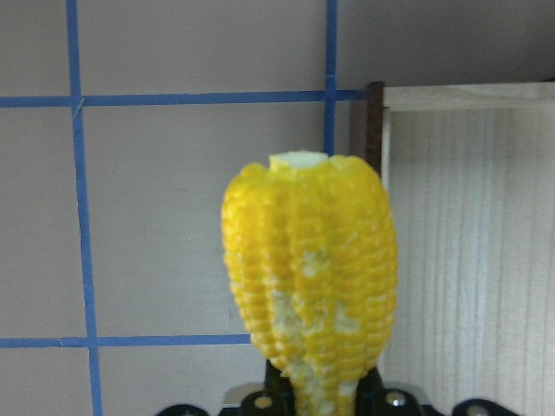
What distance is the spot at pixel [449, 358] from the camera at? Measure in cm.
40.4 cm
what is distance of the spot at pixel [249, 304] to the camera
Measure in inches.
4.8 in
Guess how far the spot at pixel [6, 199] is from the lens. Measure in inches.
16.8 in
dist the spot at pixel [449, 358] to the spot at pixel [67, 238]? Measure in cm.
39.0 cm
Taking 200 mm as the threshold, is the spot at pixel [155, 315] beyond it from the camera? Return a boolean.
True
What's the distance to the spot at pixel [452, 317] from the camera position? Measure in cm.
40.1 cm
